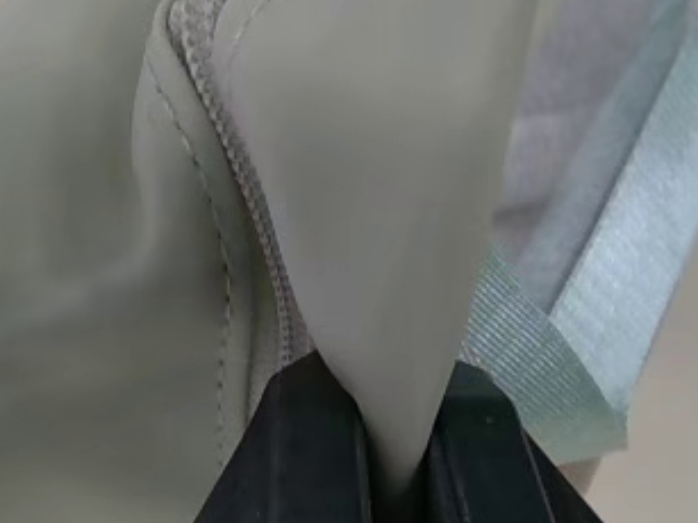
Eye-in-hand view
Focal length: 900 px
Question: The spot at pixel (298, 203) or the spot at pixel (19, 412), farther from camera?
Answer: spot at pixel (19, 412)

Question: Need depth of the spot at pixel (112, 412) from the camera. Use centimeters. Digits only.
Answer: 10.6

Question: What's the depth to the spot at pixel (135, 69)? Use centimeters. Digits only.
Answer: 10.0

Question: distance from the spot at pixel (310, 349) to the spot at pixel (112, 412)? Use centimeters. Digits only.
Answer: 3.4

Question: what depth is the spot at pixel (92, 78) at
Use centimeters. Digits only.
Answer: 10.1

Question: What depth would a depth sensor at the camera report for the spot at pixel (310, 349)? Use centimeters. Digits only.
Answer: 8.5

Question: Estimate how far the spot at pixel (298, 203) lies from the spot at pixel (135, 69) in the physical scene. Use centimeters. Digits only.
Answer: 3.4

